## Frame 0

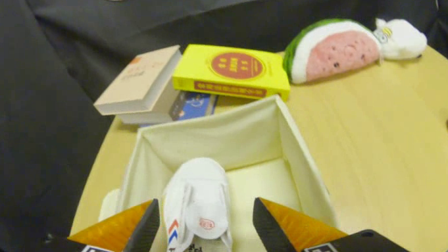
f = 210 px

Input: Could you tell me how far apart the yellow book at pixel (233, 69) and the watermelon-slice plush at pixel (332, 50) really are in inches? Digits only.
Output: 9.7
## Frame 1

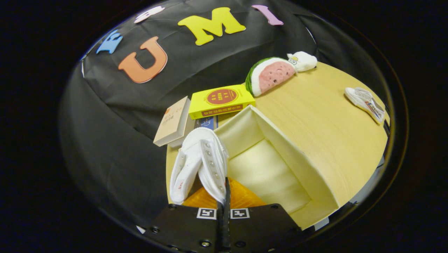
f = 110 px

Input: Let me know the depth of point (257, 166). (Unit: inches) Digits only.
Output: 11.7
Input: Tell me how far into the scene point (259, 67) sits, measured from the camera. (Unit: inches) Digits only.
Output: 15.6
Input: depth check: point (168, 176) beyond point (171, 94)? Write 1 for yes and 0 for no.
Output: 0
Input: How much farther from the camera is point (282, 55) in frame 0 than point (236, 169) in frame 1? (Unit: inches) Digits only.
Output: 8.7
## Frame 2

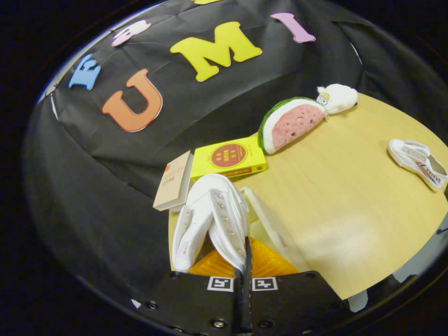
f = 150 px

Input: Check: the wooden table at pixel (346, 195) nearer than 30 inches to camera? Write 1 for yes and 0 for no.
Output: 1
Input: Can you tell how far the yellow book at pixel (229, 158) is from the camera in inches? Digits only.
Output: 20.1
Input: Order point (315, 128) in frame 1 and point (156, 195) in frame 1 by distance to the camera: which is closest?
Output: point (315, 128) in frame 1
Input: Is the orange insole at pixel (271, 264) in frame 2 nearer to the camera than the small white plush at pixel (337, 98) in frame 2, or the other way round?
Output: orange insole
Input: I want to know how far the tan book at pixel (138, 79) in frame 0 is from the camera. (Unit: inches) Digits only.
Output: 18.7
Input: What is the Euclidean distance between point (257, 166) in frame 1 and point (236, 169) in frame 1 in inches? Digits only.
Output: 2.4
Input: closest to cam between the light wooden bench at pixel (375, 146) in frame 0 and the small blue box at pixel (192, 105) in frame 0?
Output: light wooden bench
